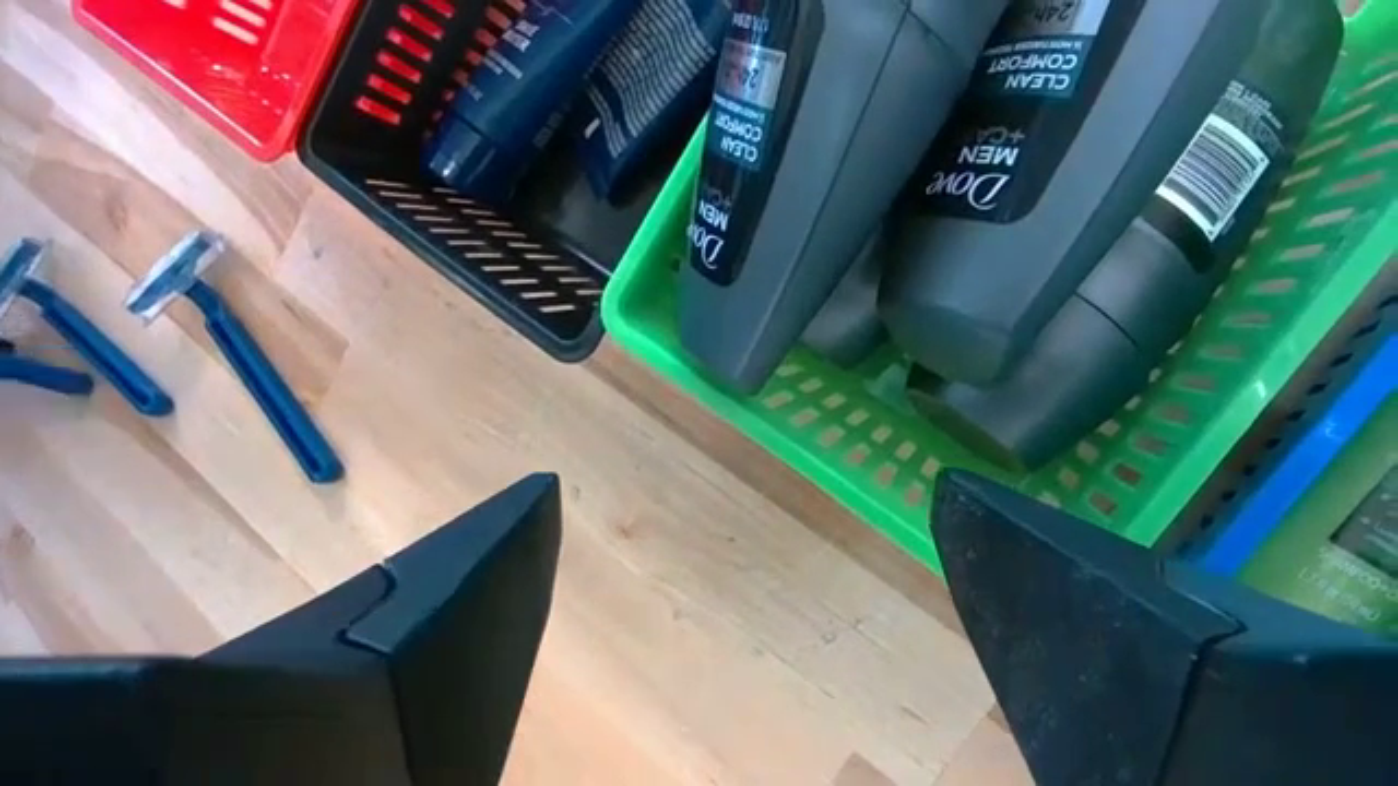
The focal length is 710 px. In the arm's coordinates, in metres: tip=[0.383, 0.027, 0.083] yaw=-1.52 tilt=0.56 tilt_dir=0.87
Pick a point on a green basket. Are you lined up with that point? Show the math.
Green basket: pixel (918, 468)
Going straight down, the gripper lands at: (820, 491)
Offset right in the image: about 0.015 m
Offset up in the image: about 0.002 m
Image right, in the arm's axes = (cos(yaw), sin(yaw)) = (cos(-1.52), sin(-1.52)) = (0.051, -0.999)
Image up, in the arm's axes = (-sin(yaw), cos(yaw)) = (0.999, 0.051)
Move = offset right * image right + offset up * image up = 0.015 * (0.051, -0.999) + 0.002 * (0.999, 0.051) = (0.003, -0.015) m
Target = tip + move = (0.383, 0.027) + (0.003, -0.015) = (0.386, 0.012) m
Length of the move = sqrt(0.003^2 + (-0.015)^2) = 0.015 m
Lined up (within 0.02 m)? 0.015 < 0.02, so yes
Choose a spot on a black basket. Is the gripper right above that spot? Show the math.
Black basket: pixel (470, 252)
Going straight down, the gripper lands at: (820, 491)
Offset right in the image: about -0.094 m
Offset up in the image: about 0.057 m
Image right, in the arm's axes = (cos(yaw), sin(yaw)) = (cos(-1.52), sin(-1.52)) = (0.051, -0.999)
Image up, in the arm's axes = (-sin(yaw), cos(yaw)) = (0.999, 0.051)
Move = offset right * image right + offset up * image up = -0.094 * (0.051, -0.999) + 0.057 * (0.999, 0.051) = (0.052, 0.097) m
Target = tip + move = (0.383, 0.027) + (0.052, 0.097) = (0.435, 0.124) m
Length of the move = sqrt(0.052^2 + 0.097^2) = 0.110 m
Lined up (within 0.02 m)? 0.110 >= 0.02, so no
